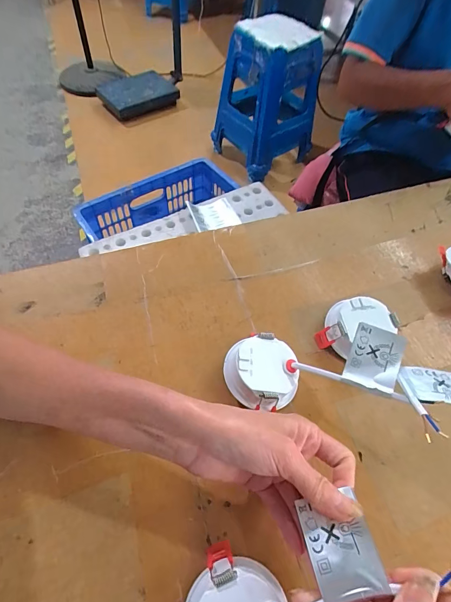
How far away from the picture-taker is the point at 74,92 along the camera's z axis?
2.318 m

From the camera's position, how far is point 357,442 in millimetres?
310

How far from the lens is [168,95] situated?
2078 mm

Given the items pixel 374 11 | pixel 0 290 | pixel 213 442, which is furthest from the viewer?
pixel 374 11

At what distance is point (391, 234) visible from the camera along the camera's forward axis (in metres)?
0.452

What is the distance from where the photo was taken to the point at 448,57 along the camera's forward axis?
679 mm

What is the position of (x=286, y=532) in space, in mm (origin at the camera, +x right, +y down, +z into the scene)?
(43, 165, 246)

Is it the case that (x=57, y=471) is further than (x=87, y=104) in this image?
No

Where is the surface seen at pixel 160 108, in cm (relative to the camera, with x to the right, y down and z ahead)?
(-40.9, -120.7, 214.3)

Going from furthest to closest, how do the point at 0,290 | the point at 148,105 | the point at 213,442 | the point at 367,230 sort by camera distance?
the point at 148,105
the point at 367,230
the point at 0,290
the point at 213,442

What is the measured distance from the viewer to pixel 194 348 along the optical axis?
0.348 metres

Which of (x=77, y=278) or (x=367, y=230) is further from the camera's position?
(x=367, y=230)

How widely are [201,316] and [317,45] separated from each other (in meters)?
1.485

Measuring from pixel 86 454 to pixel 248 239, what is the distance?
0.291 meters

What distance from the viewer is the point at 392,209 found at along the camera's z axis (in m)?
0.479

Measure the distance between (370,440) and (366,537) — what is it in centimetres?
10.6

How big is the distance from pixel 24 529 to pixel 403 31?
943 mm

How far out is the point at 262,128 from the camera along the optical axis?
1.655m

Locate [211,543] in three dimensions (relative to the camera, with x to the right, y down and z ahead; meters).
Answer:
(-0.011, 0.185, 0.262)

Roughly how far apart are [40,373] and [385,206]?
18.41 inches

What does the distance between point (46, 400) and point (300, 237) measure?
33.3 centimetres

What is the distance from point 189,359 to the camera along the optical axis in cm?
33.9

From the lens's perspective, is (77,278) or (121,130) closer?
(77,278)
